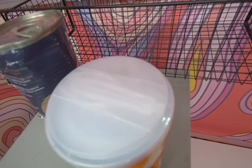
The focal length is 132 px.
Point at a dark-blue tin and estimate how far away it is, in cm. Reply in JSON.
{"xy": [28, 57], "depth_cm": 10.7}
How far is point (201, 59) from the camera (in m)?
0.34
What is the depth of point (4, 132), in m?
0.63
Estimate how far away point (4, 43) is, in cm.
10.2
